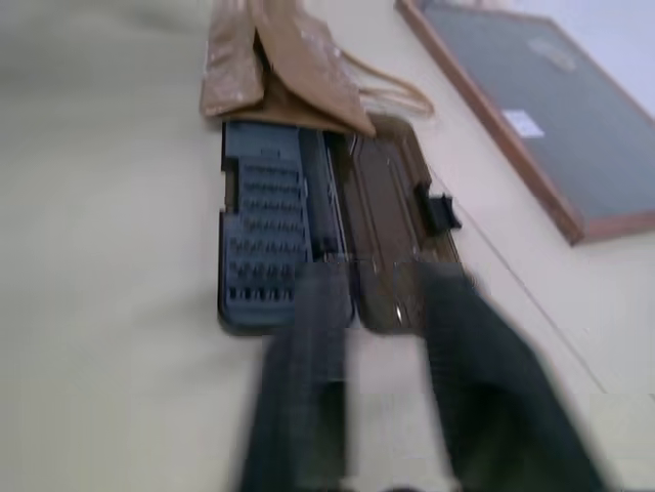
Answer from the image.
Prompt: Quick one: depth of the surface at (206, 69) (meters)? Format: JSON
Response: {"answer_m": 0.308}

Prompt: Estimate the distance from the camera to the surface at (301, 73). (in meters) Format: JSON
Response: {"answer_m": 0.302}

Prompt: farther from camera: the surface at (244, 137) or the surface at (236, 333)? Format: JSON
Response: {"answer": "surface at (244, 137)"}

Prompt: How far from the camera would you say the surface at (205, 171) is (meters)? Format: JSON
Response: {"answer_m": 0.274}

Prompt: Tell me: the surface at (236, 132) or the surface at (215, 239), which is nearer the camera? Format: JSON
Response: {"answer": "surface at (215, 239)"}

